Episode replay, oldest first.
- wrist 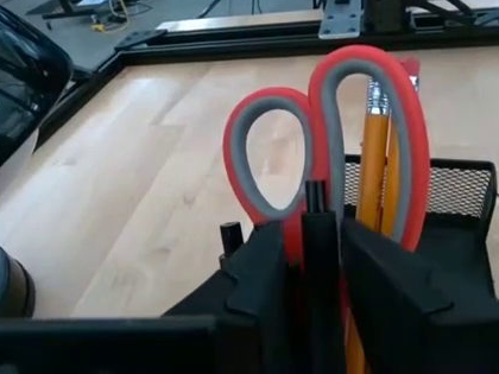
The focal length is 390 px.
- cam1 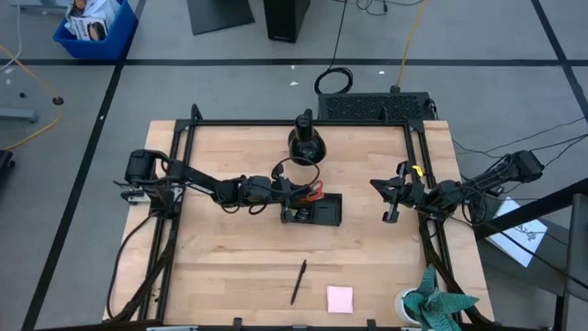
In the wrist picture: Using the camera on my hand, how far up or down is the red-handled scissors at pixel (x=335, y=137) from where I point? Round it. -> 3 cm up
